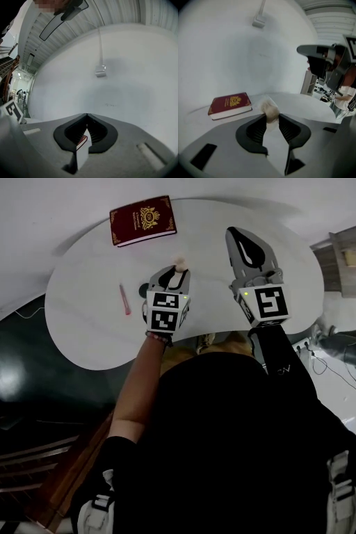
3D dist pixel [226, 105] to pixel [296, 62]:
82 centimeters.
direct distance pixel [246, 70]–pixel [274, 79]:
26 centimeters.
deeper of pixel [226, 105] and pixel [274, 79]:
Pixel [274, 79].
distance between pixel [265, 112] and pixel [241, 58]:
34 centimeters.
